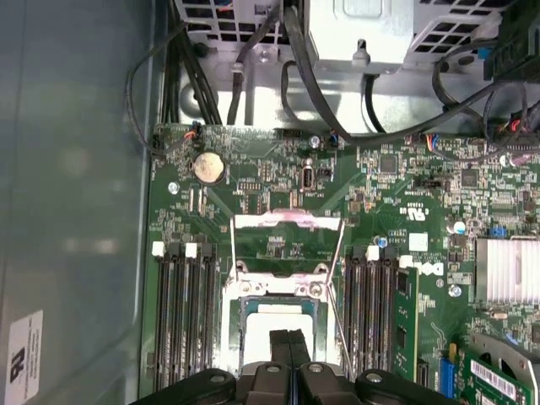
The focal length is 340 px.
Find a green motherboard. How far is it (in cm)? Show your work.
Pixel: (276, 225)
Edges: (146, 259), (478, 274)
Size in pixels = √((478 − 146)² + (274 − 259)²) = 332 px
True size ≈ 22.7 cm
Depth = focal length × true size ÷ size in pixels = 340 × 22.7 ÷ 332 = 23.2 cm
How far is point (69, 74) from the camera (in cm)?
13.5
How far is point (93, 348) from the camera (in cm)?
16.1
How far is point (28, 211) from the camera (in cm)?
11.3
